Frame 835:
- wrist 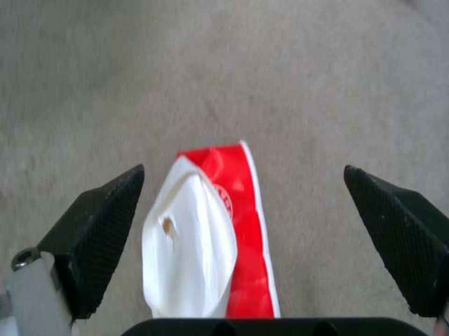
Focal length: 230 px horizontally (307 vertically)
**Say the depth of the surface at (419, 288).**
7.6 cm

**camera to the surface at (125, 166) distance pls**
21.9 cm

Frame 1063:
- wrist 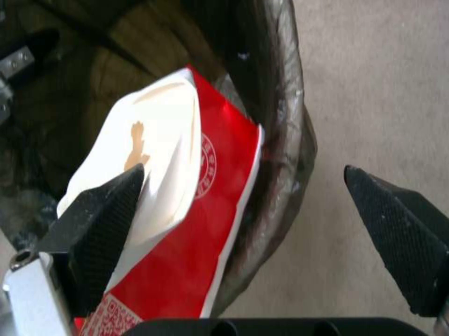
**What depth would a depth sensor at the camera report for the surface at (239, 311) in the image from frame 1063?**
36.5 cm

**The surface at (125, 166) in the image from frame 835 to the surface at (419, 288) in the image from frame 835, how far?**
21.7 cm

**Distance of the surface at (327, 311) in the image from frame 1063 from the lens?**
32.8 cm

